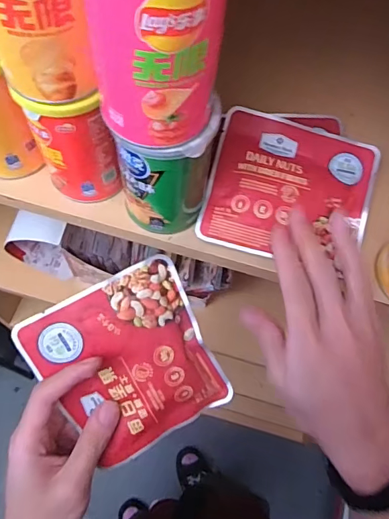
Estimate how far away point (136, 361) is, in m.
0.308
